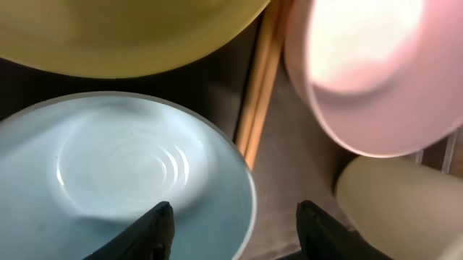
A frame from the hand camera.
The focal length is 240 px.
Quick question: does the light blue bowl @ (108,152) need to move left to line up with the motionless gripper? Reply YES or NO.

NO

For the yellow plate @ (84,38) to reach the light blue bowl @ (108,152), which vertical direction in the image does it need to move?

Down

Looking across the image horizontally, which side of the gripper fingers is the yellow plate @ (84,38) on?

Left

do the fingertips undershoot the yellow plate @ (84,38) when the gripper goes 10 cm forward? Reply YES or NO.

NO

